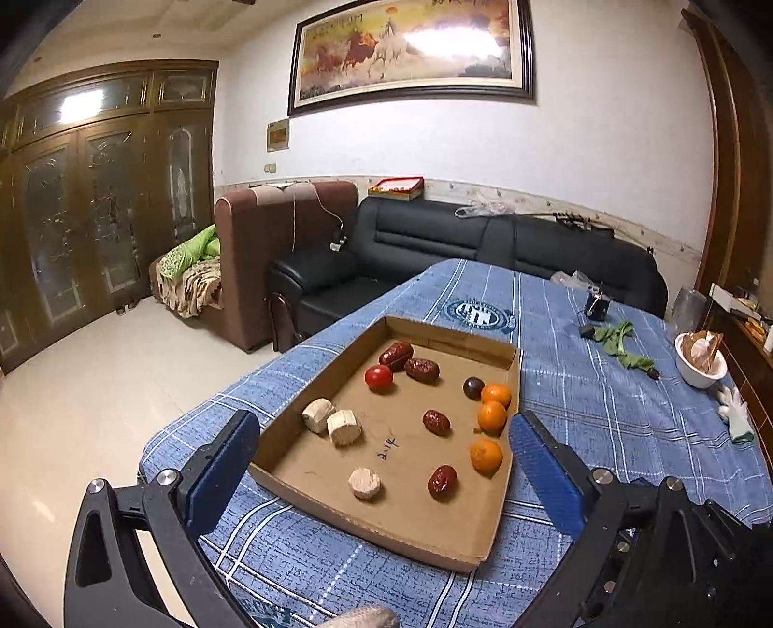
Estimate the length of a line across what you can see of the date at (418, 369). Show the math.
Actual size ~ 4.4 cm
Edge pixels: (405, 366), (439, 374)
Apparent size = sqrt((439 - 405)**2 + (374 - 366)**2) = 35 px
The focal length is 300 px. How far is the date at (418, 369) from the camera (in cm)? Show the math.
Distance from the camera = focal length * actual size / apparent size = 300 * 4.4 / 35 = 37.7 cm
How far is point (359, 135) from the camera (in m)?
1.801
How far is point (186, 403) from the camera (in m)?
1.281
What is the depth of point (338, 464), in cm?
25.3
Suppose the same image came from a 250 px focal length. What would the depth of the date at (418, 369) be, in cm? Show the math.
Distance from the camera = focal length * actual size / apparent size = 250 * 4.4 / 35 = 31.4 cm
